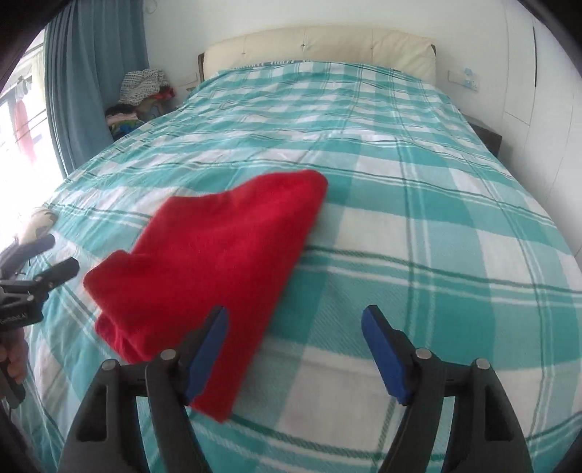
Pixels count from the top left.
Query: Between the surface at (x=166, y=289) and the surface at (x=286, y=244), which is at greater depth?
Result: Given the surface at (x=166, y=289) and the surface at (x=286, y=244), the farther one from the lens is the surface at (x=286, y=244).
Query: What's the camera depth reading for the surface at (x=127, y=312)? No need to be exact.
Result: The distance between the lens and the surface at (x=127, y=312) is 14 cm.
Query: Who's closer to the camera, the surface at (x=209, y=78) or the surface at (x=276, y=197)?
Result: Checking the surface at (x=209, y=78) against the surface at (x=276, y=197), the one with less depth is the surface at (x=276, y=197).
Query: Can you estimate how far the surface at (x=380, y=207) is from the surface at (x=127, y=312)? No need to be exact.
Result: The distance from the surface at (x=127, y=312) to the surface at (x=380, y=207) is 28 cm.
